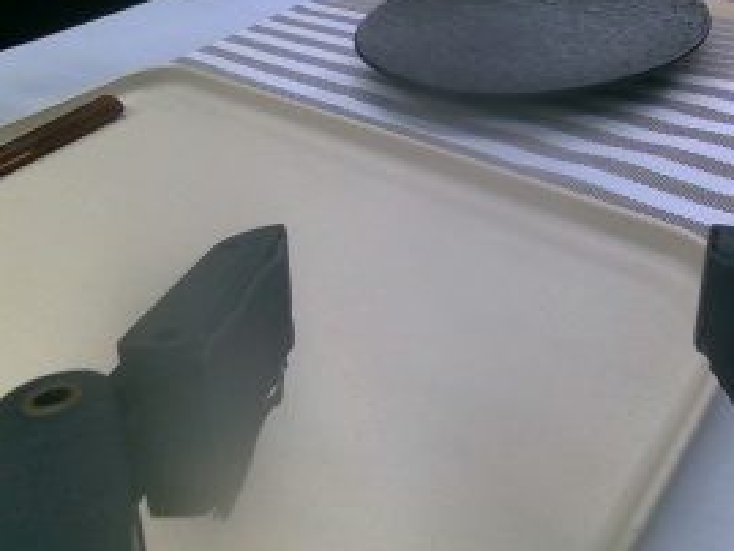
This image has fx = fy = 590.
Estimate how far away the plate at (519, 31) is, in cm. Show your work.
True size ~ 20.1 cm
Edges: (358, 31), (708, 31)
Size in the image = 708 - 358 = 350 px
Depth = focal length * true size / size in the image = 590 * 20.1 / 350 = 33.9 cm
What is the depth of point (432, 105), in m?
0.323
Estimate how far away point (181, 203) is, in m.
0.268
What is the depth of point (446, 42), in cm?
36.9
